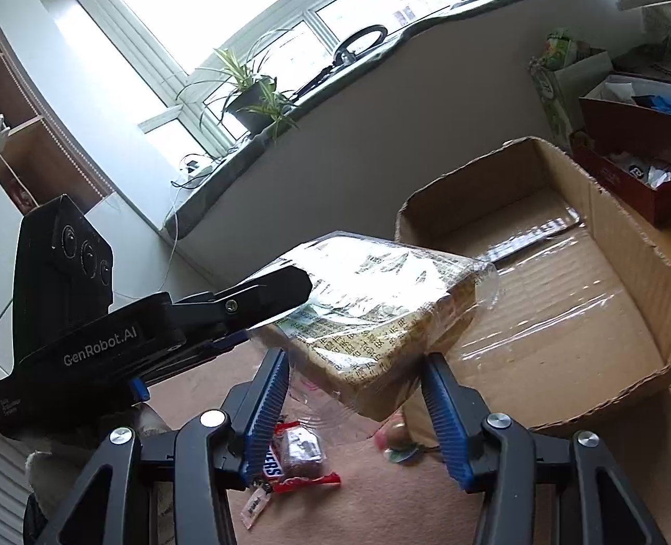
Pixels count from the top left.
Q: what is the distance from camera to pixel x=176, y=280 minus the distance to pixel x=322, y=370
A: 75.7 centimeters
Q: Which one is more in the foreground, pixel x=99, y=160 or pixel x=379, y=446?
A: Pixel x=379, y=446
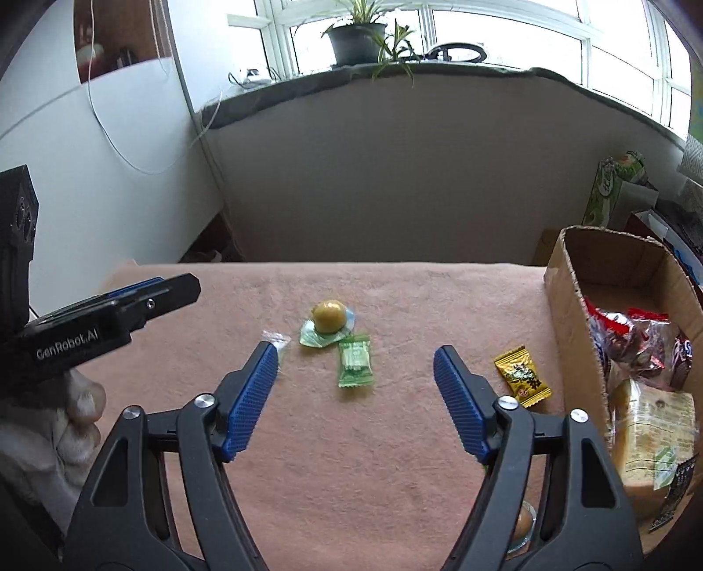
Q: what is the distance from camera to pixel x=205, y=88 minus the distance to pixel x=473, y=467
A: 43.3 centimeters
Q: Which one is more in the foreground, pixel x=417, y=236 or pixel x=479, y=431?
A: Pixel x=479, y=431
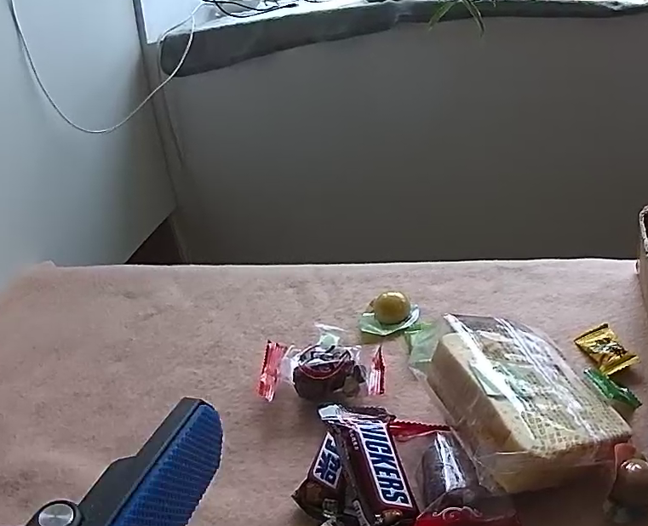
Q: what is the distance from camera to pixel x=180, y=186 minus the distance to pixel x=323, y=471
A: 70.0 centimeters
Q: Which one is more in the foreground, pixel x=486, y=294 or pixel x=567, y=155?
A: Pixel x=486, y=294
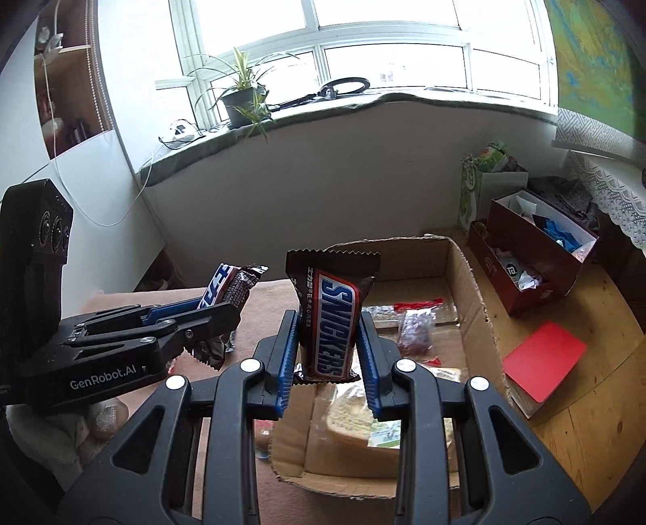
Q: what is the distance from camera to pixel x=361, y=227 minus the distance to pixel x=445, y=363
A: 58.9 centimeters
Q: Which one is more in the foreground, pixel x=447, y=168 or pixel x=527, y=202?
A: Pixel x=527, y=202
